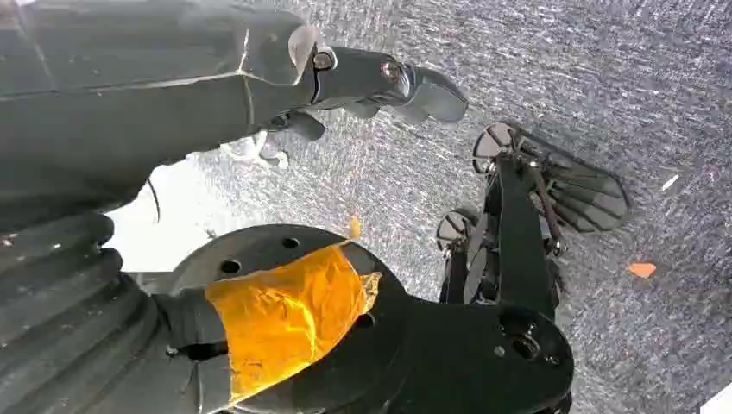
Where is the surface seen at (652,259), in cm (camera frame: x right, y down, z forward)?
(37.4, 6.7, 48.9)

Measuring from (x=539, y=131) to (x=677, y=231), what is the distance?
0.702 feet

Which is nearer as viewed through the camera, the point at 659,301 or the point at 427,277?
the point at 659,301

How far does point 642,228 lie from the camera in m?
0.49

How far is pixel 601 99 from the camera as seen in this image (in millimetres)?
471

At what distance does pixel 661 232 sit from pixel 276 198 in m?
0.86

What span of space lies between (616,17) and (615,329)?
43.3 centimetres

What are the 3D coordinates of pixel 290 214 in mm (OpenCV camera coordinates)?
(-228, 15, 1034)

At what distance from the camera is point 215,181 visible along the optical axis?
3.778 feet

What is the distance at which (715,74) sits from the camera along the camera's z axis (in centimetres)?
39.4

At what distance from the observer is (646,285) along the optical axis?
1.652 ft

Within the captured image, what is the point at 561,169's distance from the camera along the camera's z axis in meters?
0.52

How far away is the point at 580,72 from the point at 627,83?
56 millimetres

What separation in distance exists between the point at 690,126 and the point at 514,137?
200 mm

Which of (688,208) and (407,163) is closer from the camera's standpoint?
(688,208)

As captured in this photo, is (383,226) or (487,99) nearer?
(487,99)

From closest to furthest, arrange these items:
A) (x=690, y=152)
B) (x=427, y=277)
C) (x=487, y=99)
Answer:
(x=690, y=152)
(x=487, y=99)
(x=427, y=277)

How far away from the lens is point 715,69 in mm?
393

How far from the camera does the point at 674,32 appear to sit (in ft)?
1.33

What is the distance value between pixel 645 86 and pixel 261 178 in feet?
2.88

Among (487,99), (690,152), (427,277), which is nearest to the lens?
(690,152)

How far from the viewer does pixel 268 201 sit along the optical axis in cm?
107.2

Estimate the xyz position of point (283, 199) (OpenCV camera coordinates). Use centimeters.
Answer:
(-24.5, -2.6, 102.4)
